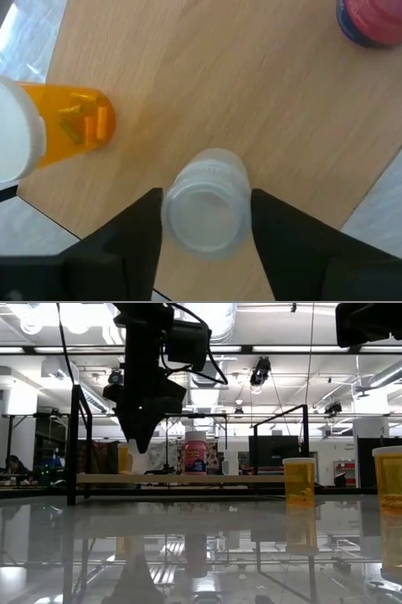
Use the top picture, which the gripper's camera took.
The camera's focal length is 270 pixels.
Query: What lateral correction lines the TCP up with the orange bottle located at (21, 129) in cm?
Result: left 7.2
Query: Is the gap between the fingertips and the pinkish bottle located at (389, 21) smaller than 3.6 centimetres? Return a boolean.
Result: false
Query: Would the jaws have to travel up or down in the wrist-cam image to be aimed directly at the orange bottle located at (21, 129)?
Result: up
